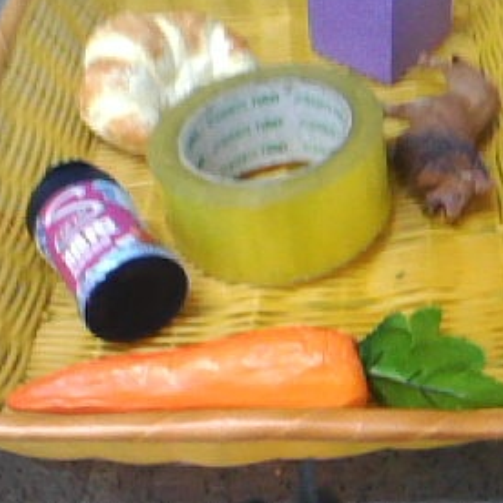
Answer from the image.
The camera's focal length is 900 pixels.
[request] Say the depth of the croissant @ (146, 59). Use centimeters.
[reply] I'd say 47.1 cm.
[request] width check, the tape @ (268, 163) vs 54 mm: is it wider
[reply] Yes
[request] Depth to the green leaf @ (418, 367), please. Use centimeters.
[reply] 33.1 cm.
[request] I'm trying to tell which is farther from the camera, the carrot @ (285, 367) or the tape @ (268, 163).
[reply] The farther one is the tape.
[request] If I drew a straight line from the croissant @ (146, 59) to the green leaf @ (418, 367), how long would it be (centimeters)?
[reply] Best guess: 24.0 cm.
